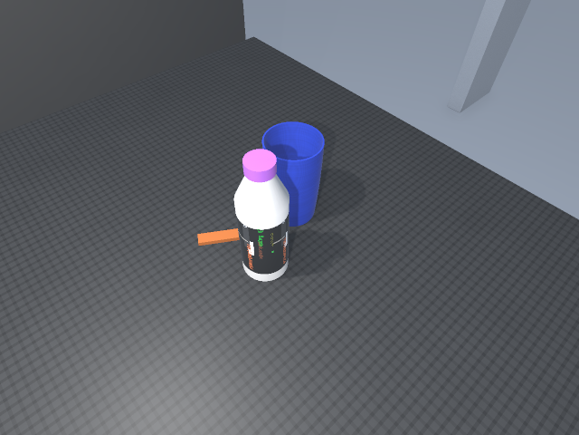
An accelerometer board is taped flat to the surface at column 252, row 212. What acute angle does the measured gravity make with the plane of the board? About 23 degrees
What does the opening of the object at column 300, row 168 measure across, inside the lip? About 6.6 cm
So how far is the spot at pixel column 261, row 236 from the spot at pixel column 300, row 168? About 9.0 cm
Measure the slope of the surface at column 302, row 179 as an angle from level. About 89 degrees
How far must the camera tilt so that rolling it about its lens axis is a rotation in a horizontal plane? About 40 degrees
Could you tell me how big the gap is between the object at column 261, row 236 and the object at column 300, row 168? About 2.8 cm
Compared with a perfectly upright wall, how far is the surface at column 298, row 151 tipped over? About 1 degree
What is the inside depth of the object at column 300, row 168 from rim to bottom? About 10.7 cm
